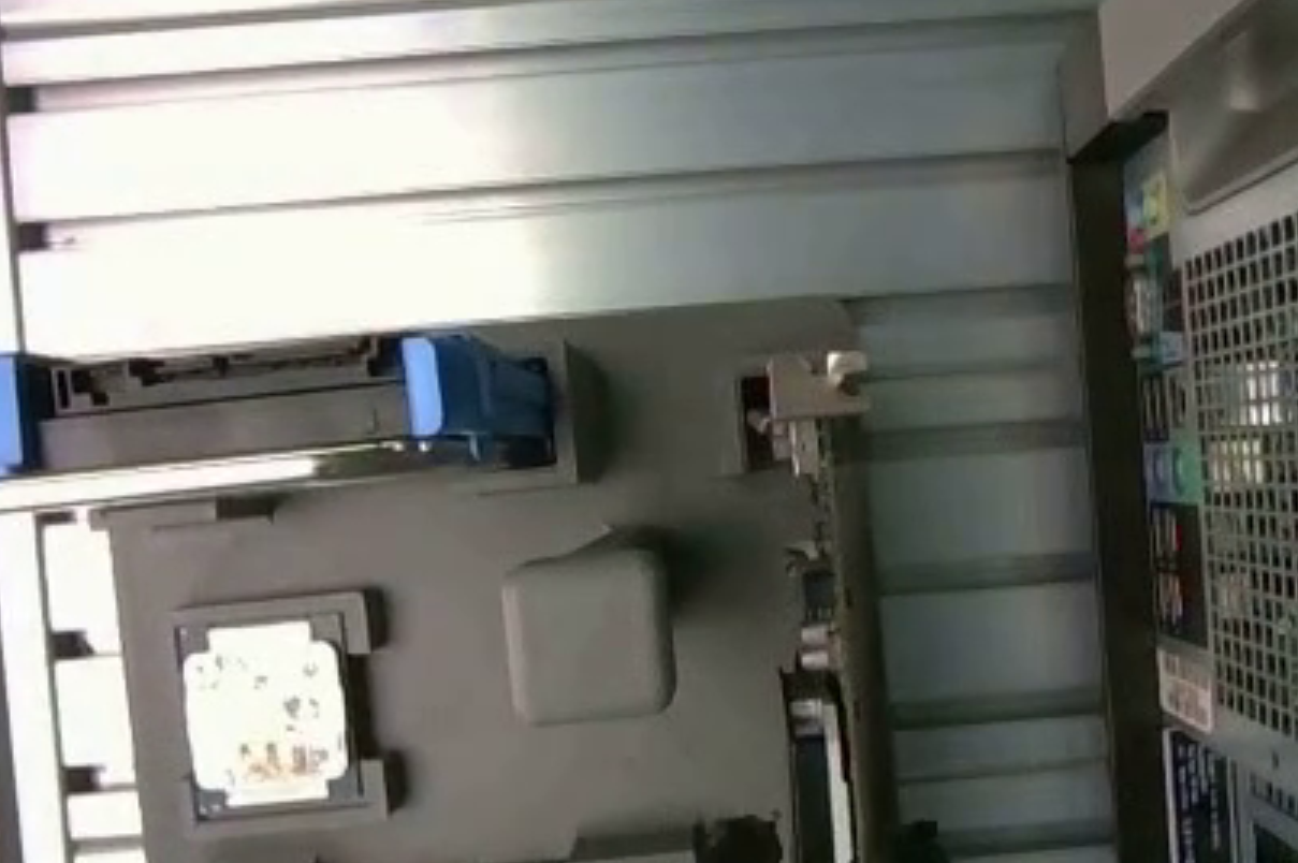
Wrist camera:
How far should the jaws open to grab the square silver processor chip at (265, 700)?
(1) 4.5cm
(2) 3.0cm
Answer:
(1) 4.5cm
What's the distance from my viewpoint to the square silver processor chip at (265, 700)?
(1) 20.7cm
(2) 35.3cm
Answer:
(2) 35.3cm
